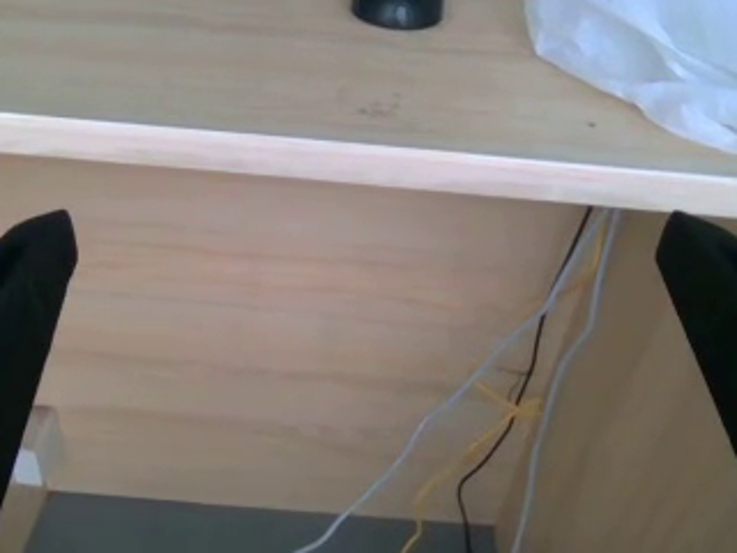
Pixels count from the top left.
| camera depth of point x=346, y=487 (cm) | 111.1 |
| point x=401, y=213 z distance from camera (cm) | 82.8 |
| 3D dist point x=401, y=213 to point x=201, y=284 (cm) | 25.7 |
